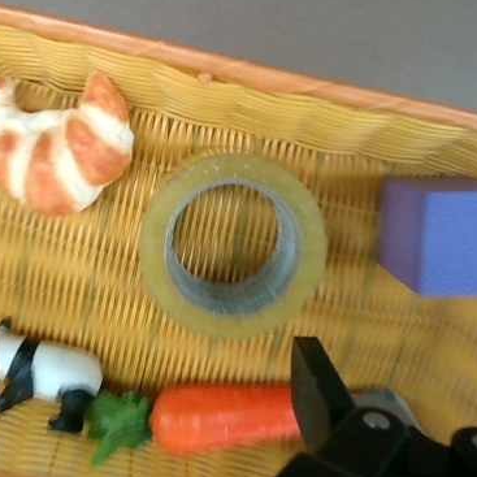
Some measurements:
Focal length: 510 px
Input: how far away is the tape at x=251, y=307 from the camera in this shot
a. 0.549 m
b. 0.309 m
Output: b. 0.309 m
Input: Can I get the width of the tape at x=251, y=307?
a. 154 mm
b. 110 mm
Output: b. 110 mm
